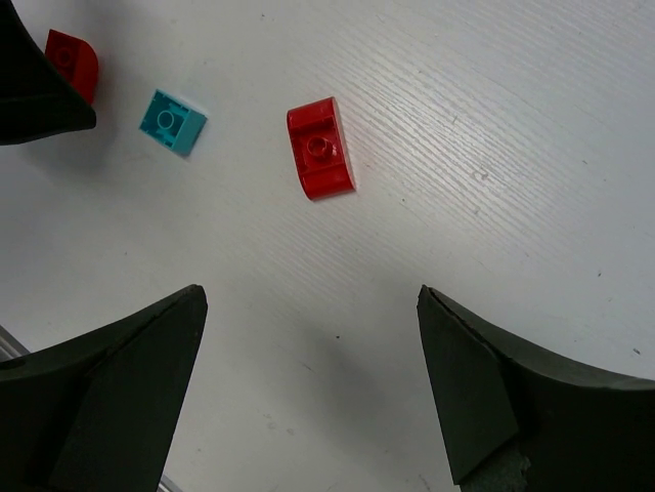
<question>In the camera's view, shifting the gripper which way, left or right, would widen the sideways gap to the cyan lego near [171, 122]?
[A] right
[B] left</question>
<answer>[A] right</answer>
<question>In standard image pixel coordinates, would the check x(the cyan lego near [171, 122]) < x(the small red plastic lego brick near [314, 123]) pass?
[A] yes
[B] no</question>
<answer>[A] yes</answer>
